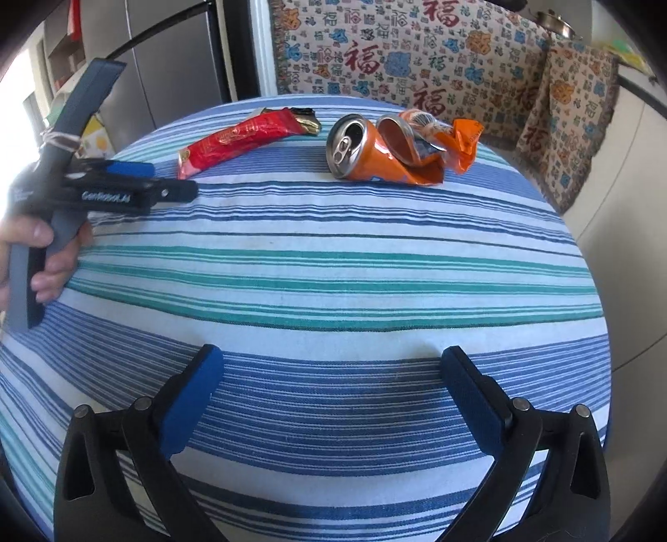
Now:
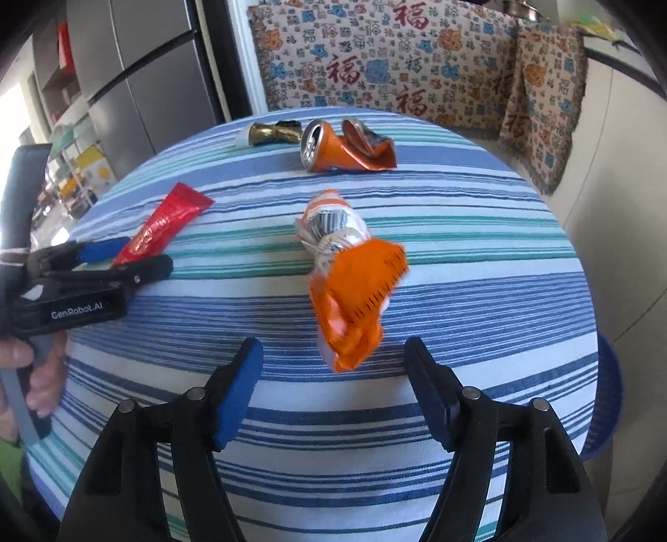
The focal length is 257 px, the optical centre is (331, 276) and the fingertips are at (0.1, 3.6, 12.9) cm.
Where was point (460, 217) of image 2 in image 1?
[499, 261]
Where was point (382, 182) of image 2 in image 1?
[412, 202]
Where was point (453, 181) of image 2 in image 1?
[490, 211]
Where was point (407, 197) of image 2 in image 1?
[441, 228]
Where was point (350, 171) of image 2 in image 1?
[389, 184]
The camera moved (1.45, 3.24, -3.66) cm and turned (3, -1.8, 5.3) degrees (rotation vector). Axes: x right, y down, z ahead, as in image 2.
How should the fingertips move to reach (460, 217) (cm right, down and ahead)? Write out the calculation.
In image 1: (499, 261)
Lens distortion: too large to triangulate
Estimated depth ≈ 17.5 cm
Right of the camera ≈ 9.9 cm
Down from the camera ≈ -4.5 cm
From the fingertips = (right, down, depth) − fingertips = (9.9, -4.5, 17.5) − (0.1, 3.6, 12.9) = (9.8, -8.1, 4.6) cm
Would the fingertips close on that exact spot? no
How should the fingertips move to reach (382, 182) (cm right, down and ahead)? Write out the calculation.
In image 1: (412, 202)
Lens distortion: small
Corrected for the turn = (412, 202) rotated by (-3, 1.8, -5.3) degrees = (413, 208)
Shift in x = 413 − 382 = 31 px
Pixels from centre = 413 − 331 = 82 px
Depth = (focal length × move right − pixels from centre × move ahead) ÷ shift = (257 × 1.45 − 82 × (-3.66)) ÷ 31 = (372.65 − (-300.12)) ÷ 31 = 672.77 ÷ 31 = 21.7 cm
Right of the camera ≈ 4.6 cm
Down from the camera ≈ -8.4 cm
From the fingertips = (right, down, depth) − fingertips = (4.6, -8.4, 21.7) − (0.1, 3.6, 12.9) = (4.5, -12.0, 8.8) cm
Would the fingertips close on that exact spot? no
